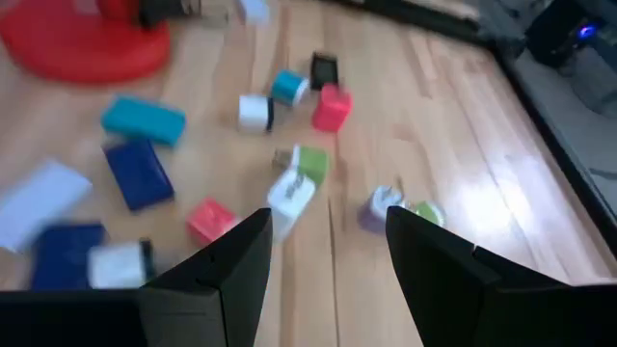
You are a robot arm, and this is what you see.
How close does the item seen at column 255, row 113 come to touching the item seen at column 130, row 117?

0.05 meters

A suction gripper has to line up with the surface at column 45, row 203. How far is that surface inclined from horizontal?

3°

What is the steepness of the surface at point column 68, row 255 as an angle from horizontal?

1°

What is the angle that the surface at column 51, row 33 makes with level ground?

3°

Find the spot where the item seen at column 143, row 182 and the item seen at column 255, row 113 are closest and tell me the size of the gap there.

0.08 meters

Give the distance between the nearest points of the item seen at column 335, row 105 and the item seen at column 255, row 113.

0.05 meters

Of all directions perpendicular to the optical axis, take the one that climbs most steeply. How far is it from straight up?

51°

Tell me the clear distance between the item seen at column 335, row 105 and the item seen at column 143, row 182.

0.16 meters

